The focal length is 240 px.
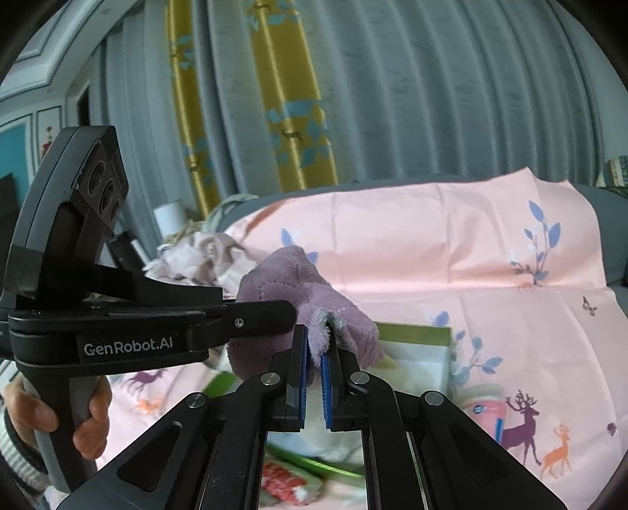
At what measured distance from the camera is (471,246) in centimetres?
42.5

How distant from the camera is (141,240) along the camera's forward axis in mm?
1369

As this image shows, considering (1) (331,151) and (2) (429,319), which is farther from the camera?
(1) (331,151)

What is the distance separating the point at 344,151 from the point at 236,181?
469 millimetres

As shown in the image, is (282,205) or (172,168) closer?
(282,205)

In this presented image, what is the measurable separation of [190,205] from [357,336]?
4.209ft

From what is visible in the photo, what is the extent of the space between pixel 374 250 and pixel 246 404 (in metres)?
0.471

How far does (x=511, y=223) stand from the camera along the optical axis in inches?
14.77

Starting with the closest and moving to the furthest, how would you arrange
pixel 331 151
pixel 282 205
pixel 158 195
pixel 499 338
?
pixel 499 338 < pixel 282 205 < pixel 331 151 < pixel 158 195

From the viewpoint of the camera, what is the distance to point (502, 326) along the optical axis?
303 mm

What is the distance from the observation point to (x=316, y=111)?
2.686ft

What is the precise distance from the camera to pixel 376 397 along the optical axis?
0.226ft

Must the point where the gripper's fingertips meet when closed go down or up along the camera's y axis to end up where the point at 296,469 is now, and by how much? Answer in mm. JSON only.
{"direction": "down", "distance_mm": 164}

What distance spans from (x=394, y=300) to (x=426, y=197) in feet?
0.764

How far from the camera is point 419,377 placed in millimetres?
265

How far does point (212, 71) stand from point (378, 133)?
775mm

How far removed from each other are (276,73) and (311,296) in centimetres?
97.5

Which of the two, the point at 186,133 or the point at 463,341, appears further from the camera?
the point at 186,133

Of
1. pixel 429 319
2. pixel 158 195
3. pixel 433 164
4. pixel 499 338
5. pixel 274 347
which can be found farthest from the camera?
pixel 158 195

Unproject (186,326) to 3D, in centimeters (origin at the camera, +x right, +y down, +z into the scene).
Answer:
(-4.4, 2.0, 7.6)

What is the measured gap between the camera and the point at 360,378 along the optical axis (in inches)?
3.12

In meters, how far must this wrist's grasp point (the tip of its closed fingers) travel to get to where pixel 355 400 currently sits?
0.059

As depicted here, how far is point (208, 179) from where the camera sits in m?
1.035

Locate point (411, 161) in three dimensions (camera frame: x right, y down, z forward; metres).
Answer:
(0.374, -0.406, 0.794)

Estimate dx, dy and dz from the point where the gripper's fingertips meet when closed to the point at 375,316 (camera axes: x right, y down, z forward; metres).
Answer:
(0.115, 0.050, 0.293)

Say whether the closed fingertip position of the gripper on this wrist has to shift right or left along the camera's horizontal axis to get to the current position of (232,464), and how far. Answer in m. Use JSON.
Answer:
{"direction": "left", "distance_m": 0.020}

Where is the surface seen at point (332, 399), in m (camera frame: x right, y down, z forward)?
(0.007, 0.043, 0.072)
